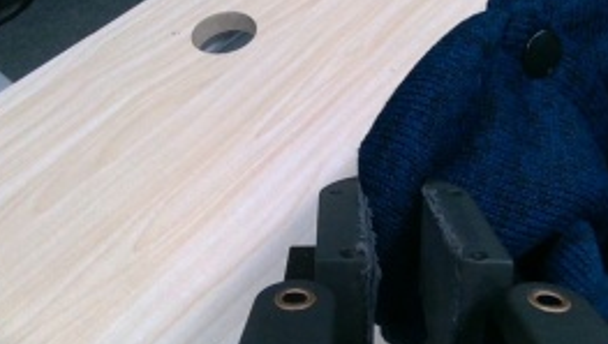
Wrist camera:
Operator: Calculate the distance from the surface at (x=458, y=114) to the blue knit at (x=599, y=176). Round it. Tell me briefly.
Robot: Straight line: 0.04 meters.
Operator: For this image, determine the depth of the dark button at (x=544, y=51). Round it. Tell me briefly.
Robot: Roughly 0.11 meters from the viewpoint.
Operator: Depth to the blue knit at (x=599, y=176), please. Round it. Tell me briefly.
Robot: 0.10 meters, roughly.
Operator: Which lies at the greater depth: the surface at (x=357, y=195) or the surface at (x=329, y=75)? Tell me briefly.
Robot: The surface at (x=329, y=75) is the farther one.
